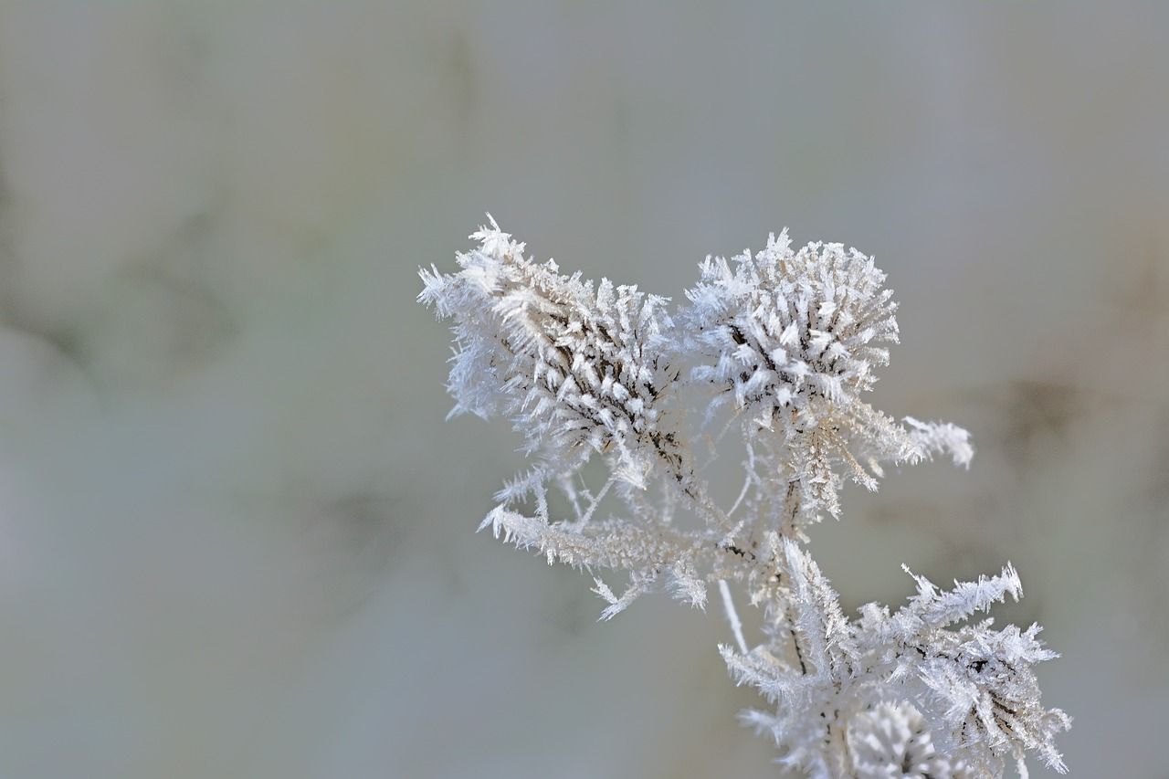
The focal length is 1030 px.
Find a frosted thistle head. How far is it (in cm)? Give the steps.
Pixel: (554, 357)
Edges: (424, 270), (676, 465)
Size in pixels = sqrt((676 - 424)**2 + (465 - 270)**2) = 319 px
Real size ~ 3.0 cm
Depth = focal length * real size / size in pixels = 1030 * 3.0 / 319 = 9.7 cm
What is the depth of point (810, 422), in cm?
9.8
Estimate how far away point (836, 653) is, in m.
0.108
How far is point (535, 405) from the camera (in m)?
0.099
